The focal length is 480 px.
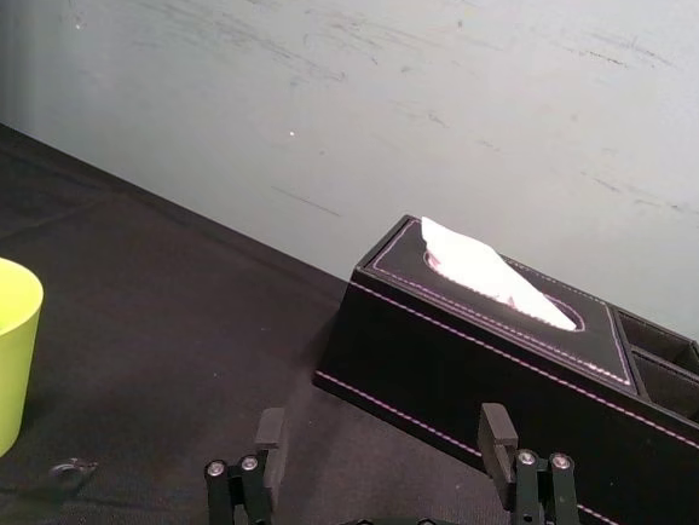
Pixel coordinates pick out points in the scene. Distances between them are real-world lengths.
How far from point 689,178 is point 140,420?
2.023 ft

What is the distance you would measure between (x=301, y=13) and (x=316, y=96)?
0.347 feet

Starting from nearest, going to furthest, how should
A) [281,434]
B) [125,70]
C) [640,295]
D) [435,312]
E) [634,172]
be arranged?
1. [281,434]
2. [435,312]
3. [634,172]
4. [640,295]
5. [125,70]

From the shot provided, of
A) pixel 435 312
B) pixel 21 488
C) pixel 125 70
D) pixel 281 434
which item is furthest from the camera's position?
pixel 125 70

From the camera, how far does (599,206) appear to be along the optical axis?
592 mm

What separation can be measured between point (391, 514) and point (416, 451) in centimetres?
5.1

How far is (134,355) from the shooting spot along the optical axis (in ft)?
0.98

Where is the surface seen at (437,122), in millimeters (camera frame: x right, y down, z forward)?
(115, -183, 626)

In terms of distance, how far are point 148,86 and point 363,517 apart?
28.99 inches

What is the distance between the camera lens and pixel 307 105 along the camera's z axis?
68.1cm

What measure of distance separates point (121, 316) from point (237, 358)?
0.08 m

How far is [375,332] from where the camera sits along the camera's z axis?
292 millimetres

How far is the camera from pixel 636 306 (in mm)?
620

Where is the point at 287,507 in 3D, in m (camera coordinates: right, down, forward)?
(-0.032, 0.125, 0.240)

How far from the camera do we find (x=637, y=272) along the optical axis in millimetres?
604

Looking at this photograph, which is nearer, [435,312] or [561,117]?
[435,312]

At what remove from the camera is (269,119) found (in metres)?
0.71

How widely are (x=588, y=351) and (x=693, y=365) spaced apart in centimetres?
11.5

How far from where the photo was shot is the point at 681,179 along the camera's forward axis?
553 mm

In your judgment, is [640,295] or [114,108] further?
[114,108]

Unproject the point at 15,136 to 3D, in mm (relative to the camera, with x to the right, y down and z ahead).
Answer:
(-360, -136, 513)

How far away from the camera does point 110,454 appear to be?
23.6 cm

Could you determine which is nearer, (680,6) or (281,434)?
(281,434)
